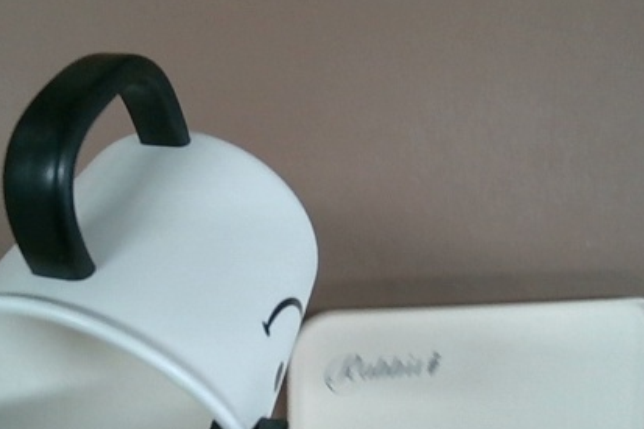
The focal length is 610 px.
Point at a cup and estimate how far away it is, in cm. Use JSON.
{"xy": [136, 319], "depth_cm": 13.5}
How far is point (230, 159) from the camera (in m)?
0.183
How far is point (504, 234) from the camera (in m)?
0.453
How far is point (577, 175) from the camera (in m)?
0.457
